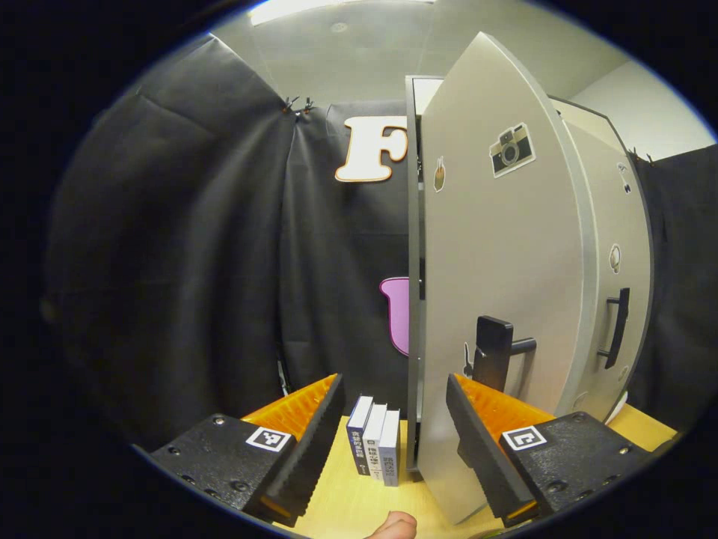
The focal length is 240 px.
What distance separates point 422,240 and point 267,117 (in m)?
0.681

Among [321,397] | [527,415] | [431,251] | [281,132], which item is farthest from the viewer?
[281,132]

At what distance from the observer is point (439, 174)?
27.6cm

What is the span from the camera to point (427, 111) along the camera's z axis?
0.302 metres

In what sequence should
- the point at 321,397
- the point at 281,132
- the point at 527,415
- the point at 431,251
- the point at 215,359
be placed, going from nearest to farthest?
the point at 527,415, the point at 321,397, the point at 431,251, the point at 215,359, the point at 281,132

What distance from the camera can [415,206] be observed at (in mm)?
320

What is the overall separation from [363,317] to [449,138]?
60.2 centimetres

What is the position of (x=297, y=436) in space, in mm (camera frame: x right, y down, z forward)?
(-30, 79, 76)

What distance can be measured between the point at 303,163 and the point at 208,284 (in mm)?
537

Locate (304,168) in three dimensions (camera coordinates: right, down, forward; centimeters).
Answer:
(-19.4, -38.1, 72.9)

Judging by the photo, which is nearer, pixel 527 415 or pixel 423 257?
pixel 527 415

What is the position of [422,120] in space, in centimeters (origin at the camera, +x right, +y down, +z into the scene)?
(9.5, -28.9, 32.3)

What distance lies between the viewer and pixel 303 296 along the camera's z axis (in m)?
0.718

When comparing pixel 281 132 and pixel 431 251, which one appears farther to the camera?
pixel 281 132

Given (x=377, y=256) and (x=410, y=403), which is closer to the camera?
(x=410, y=403)

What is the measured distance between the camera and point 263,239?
0.635m

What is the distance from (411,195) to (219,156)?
0.464m

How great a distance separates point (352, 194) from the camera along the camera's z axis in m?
0.704

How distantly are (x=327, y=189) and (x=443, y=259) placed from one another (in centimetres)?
56.4

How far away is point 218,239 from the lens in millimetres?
475

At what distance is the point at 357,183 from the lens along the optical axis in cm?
69.8

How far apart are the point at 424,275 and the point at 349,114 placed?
0.755 meters

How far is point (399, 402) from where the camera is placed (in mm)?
705
